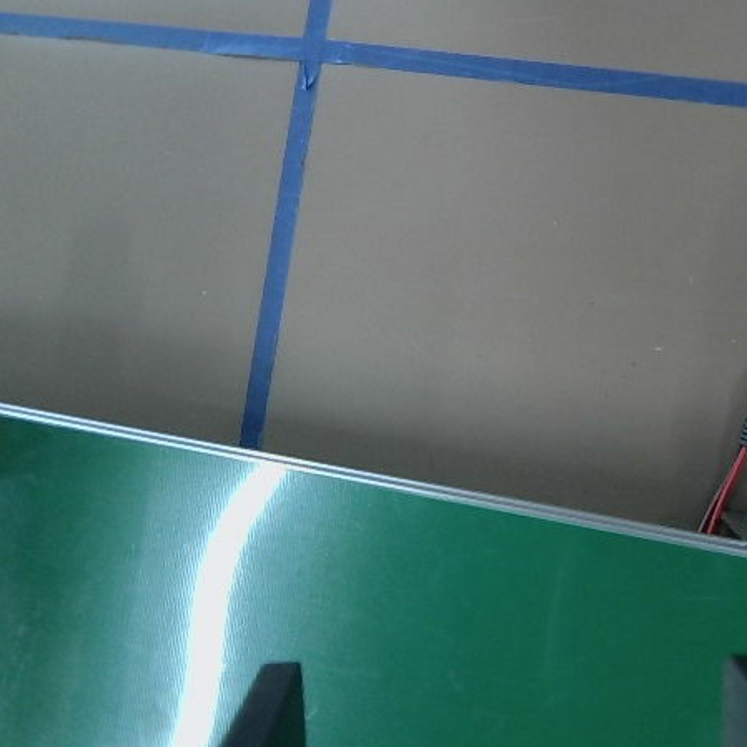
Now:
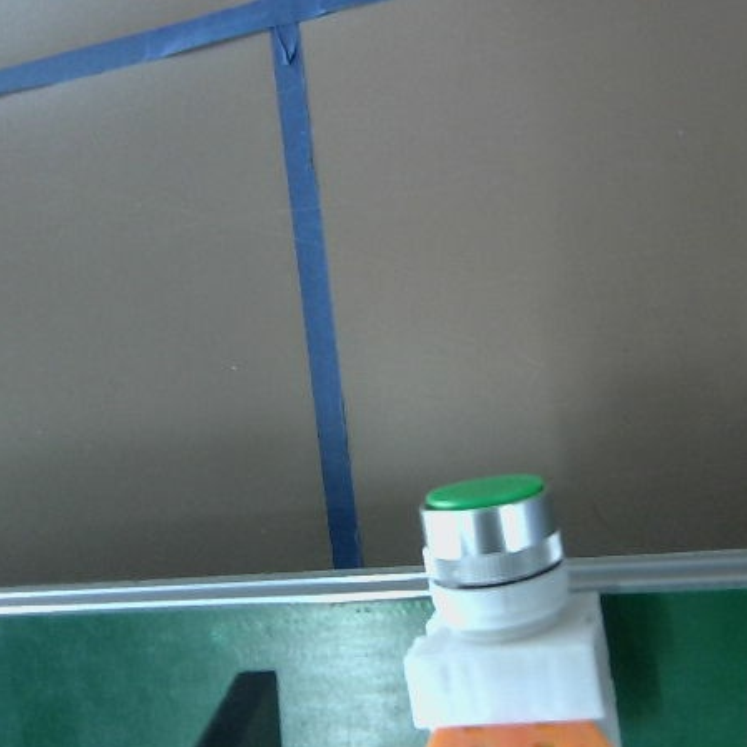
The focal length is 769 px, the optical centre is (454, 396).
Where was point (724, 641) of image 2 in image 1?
[469, 538]
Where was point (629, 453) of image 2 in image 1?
[463, 427]
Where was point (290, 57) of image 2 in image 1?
[308, 85]
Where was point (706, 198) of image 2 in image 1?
[558, 272]
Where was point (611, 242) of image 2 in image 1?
[490, 282]
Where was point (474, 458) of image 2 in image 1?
[359, 402]
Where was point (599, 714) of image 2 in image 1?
moved
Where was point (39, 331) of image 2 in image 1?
[62, 222]
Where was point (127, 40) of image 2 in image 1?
[192, 32]
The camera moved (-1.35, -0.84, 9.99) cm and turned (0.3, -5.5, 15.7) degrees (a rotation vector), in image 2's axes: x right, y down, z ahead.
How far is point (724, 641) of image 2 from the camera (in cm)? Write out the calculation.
In image 1: (469, 538)
Lens distortion: small
With the camera's turn undone = (469, 538) rotated by (-0.3, 5.5, -15.7) degrees = (581, 524)
Parallax in x = 581 - 724 = -143 px
Pixels from centre = 581 - 454 = 127 px
Depth = (focal length * move right - pixels from centre * move ahead) / parallax = (769 * (-1.35) - 127 * 9.99) / (-143) = (-1038.15 - 1268.73) / (-143) = -2306.88 / (-143) = 16.1 cm
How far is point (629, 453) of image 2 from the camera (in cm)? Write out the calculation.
In image 1: (463, 427)
Lens distortion: small
With the camera's turn undone = (463, 427) rotated by (-0.3, 5.5, -15.7) degrees = (545, 417)
Parallax in x = 545 - 629 = -84 px
Pixels from centre = 545 - 454 = 91 px
Depth = (focal length * move right - pixels from centre * move ahead) / parallax = (769 * (-1.35) - 91 * 9.99) / (-84) = (-1038.15 - 909.09) / (-84) = -1947.24 / (-84) = 23.2 cm
